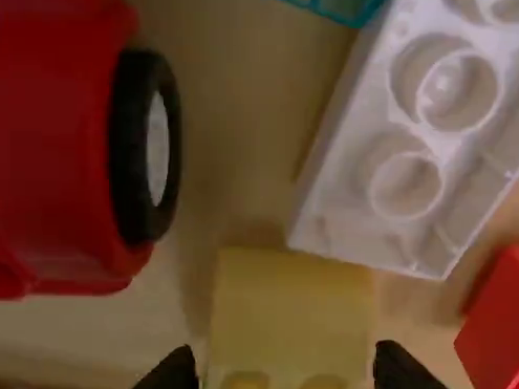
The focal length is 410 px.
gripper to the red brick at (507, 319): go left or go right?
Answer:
right
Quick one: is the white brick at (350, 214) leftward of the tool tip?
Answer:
no
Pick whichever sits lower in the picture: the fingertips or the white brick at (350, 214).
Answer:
the fingertips
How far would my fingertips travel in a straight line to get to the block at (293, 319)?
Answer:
2.3 centimeters
